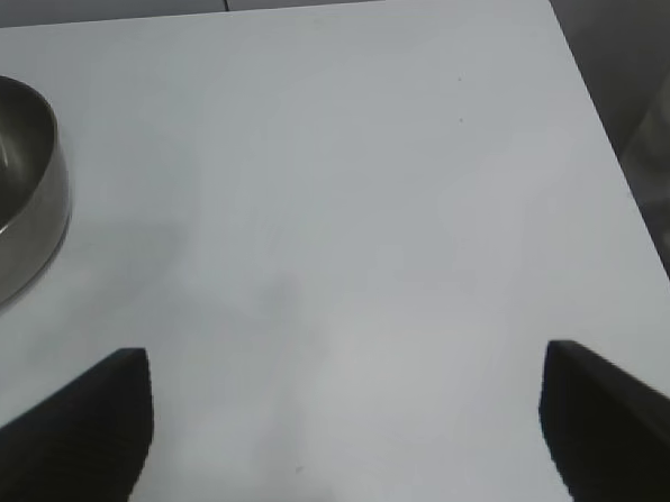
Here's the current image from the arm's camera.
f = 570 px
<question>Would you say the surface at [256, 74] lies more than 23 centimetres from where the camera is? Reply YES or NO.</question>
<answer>YES</answer>
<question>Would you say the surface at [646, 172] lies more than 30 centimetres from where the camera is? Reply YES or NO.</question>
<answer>YES</answer>
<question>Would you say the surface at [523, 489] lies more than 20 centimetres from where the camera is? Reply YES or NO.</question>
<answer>YES</answer>
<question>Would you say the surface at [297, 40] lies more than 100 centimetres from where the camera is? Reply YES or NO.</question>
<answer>NO</answer>
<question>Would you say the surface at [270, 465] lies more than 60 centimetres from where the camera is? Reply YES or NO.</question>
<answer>NO</answer>
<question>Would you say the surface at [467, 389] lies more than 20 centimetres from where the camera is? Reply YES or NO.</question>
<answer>YES</answer>
